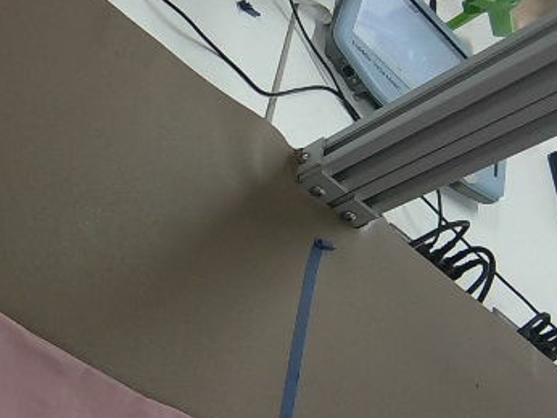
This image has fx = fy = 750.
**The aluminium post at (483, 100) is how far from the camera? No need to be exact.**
Around 18 in.

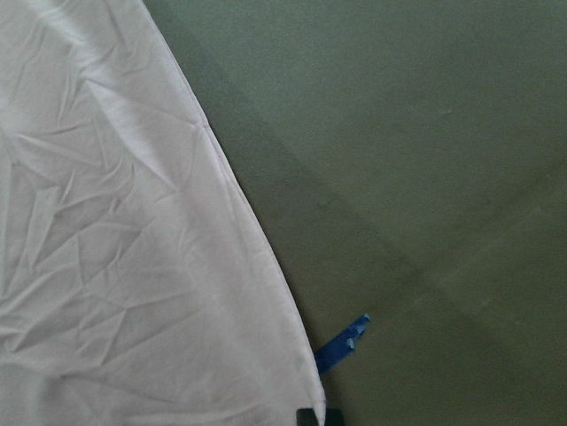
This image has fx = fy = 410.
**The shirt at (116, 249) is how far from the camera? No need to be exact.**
Around 8 in.

